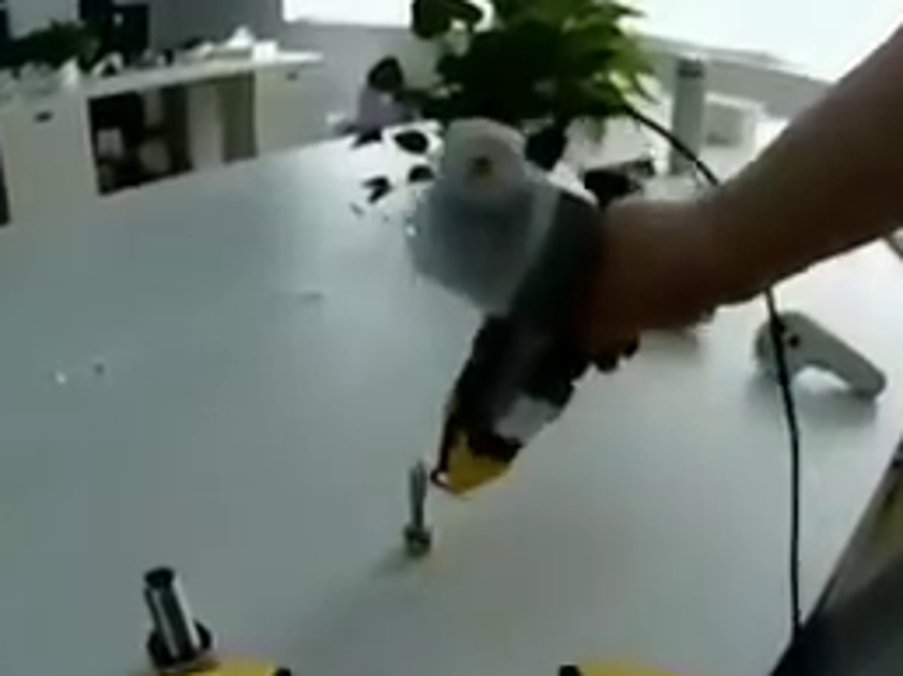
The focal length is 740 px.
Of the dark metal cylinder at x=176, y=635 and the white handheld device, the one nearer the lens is the dark metal cylinder.
